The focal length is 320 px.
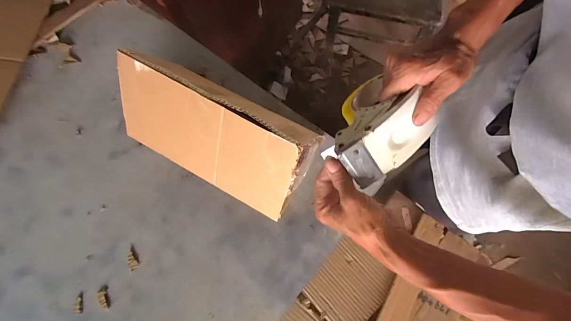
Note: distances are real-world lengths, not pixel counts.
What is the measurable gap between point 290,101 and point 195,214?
96.7 cm

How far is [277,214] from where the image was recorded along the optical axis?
0.588 meters

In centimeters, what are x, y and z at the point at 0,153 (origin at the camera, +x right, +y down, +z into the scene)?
(-60.8, -1.6, 67.6)

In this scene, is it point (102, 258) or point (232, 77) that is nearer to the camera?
point (102, 258)

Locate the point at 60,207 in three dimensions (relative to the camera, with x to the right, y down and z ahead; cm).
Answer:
(-44.7, 9.3, 62.9)

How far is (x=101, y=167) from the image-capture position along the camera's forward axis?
0.660 m

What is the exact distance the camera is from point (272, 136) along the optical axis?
0.478 meters

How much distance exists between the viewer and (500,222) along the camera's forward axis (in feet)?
1.501

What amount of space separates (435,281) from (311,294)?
0.920 feet

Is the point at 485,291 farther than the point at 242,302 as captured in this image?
No

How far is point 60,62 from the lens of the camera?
2.423 ft

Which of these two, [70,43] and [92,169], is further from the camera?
[70,43]

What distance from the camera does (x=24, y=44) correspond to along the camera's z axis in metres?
0.750

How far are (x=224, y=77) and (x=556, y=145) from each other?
604mm

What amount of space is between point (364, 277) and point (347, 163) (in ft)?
0.982

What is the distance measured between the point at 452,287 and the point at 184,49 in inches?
27.88

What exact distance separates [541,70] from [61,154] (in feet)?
2.664

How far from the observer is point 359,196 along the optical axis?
14.71 inches

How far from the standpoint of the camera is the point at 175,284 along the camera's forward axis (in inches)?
22.50

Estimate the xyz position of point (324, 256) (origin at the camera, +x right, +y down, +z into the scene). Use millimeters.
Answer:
(73, 178, 587)

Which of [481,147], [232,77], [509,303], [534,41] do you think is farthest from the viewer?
[232,77]

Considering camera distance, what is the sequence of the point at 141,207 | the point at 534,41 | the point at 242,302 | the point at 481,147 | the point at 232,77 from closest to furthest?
the point at 534,41 < the point at 481,147 < the point at 242,302 < the point at 141,207 < the point at 232,77

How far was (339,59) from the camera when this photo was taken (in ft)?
5.140
